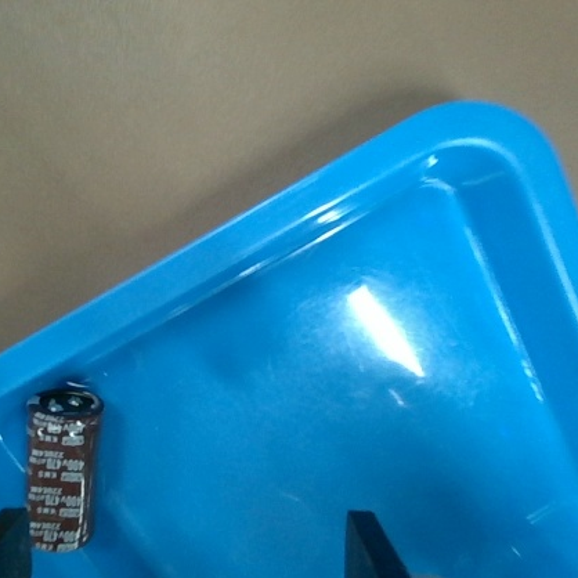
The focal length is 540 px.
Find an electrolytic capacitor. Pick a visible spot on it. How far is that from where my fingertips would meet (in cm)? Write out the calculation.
Where the fingertips would meet: pixel (187, 540), depth ≈ 16.4 cm
Electrolytic capacitor: pixel (61, 469), depth ≈ 20.5 cm
Forward = object depth - fingertip depth = 20.5 - 16.4 = 4.1 cm
Right of the fingertips ≈ -5.1 cm
Down from the fingertips ≈ -1.2 cm
Total distance = √(forward² + right² + down²) = √(4.1² + (-5.1)² + (-1.2)²) = 6.7 cm
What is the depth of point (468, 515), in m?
0.24
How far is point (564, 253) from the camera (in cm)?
18.3
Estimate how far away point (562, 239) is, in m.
0.18
